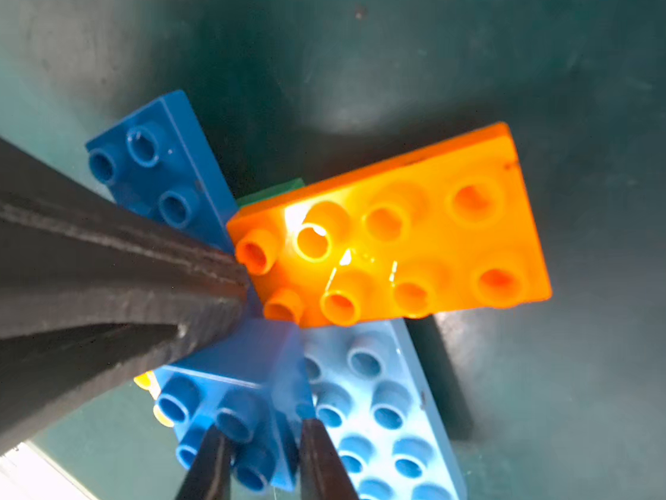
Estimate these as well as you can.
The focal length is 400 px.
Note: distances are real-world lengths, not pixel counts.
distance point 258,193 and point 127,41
About 58 mm.
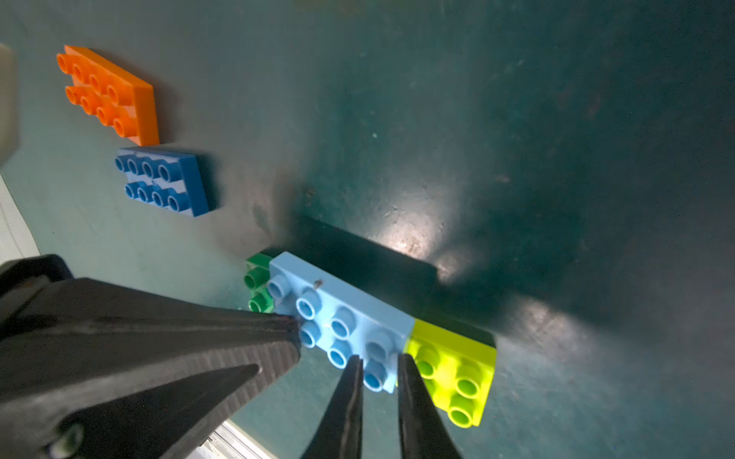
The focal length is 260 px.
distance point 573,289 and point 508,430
About 72 mm.
